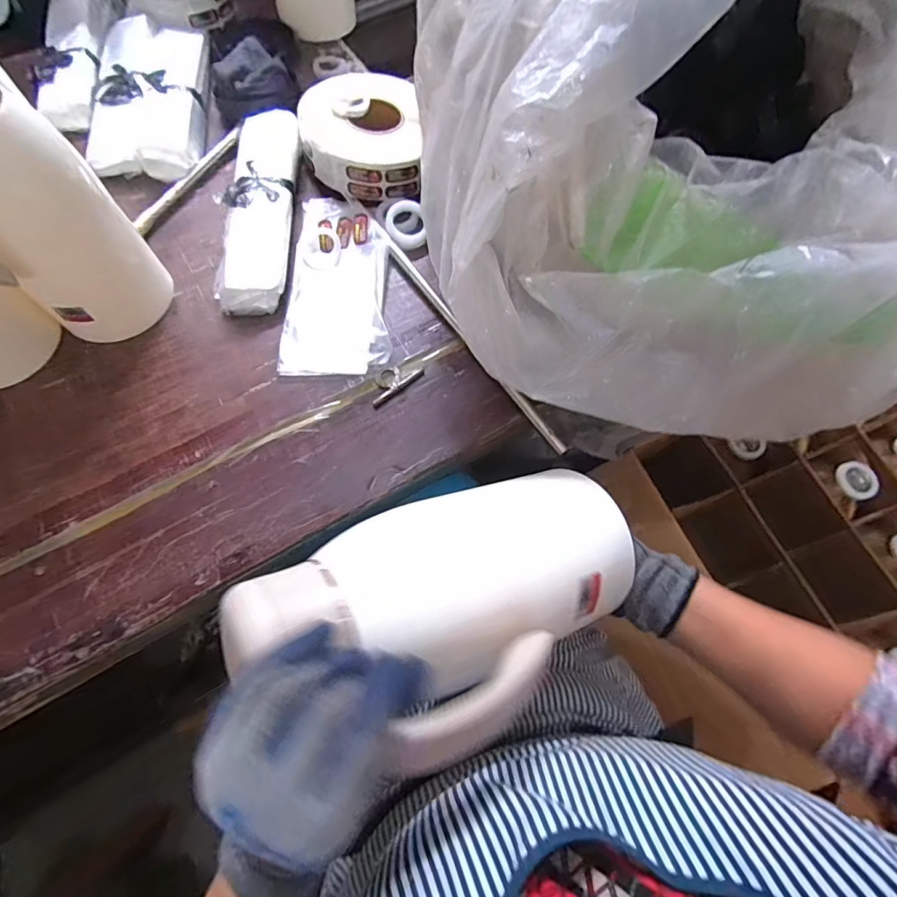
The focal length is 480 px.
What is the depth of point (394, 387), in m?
0.545
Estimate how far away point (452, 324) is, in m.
0.565
